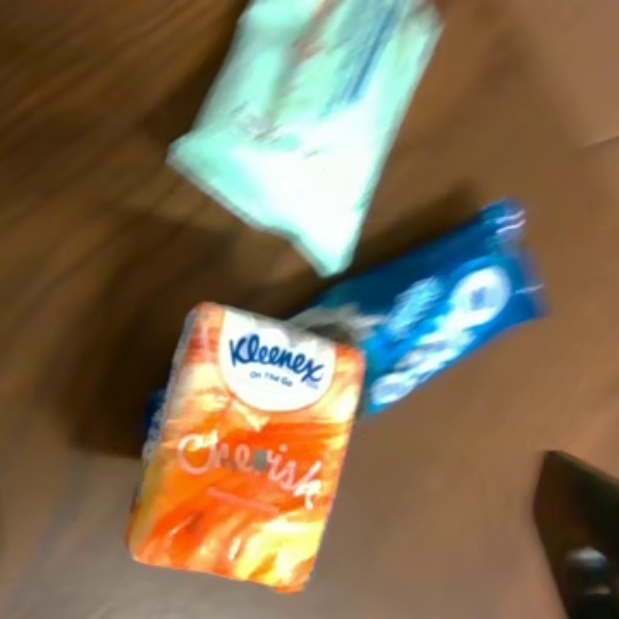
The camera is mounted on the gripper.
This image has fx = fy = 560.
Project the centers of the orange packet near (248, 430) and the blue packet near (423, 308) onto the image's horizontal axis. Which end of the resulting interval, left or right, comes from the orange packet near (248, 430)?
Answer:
left
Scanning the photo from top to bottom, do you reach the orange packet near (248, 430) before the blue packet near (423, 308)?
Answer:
no
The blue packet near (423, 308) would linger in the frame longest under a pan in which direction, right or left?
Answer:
right
